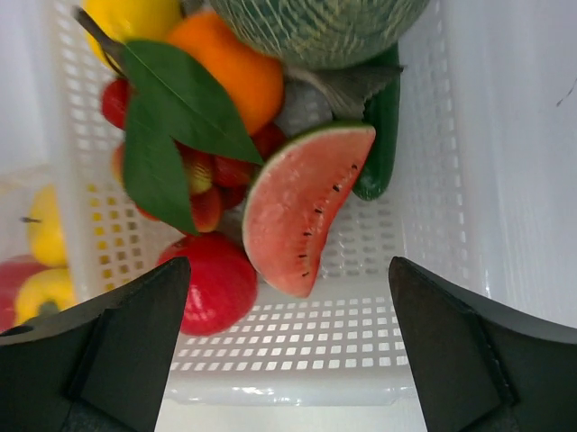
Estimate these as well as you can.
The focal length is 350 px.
Tell me whether the spot at (219, 399) is closer to the camera than the spot at (181, 319). Return a boolean. false
In three-dimensional space, how far apart are the spot at (181, 319) and the spot at (230, 328), in cm? Approximately 13.1 centimeters.
Need depth of the spot at (279, 358) from the camera. Measure in cm. 23.5 centimeters.
Quick one: depth of the spot at (258, 355), in cm? About 24.3 centimeters from the camera.
Along the viewing direction, how far away is the spot at (533, 194), in cm? Somewhere near 26.1 centimeters.
Please tell me the depth of the spot at (521, 247) as seen from the camera. Measure in cm. Around 26.6 centimeters.
distance from the spot at (219, 399) to the spot at (258, 355), in cm? approx 3.6 centimeters
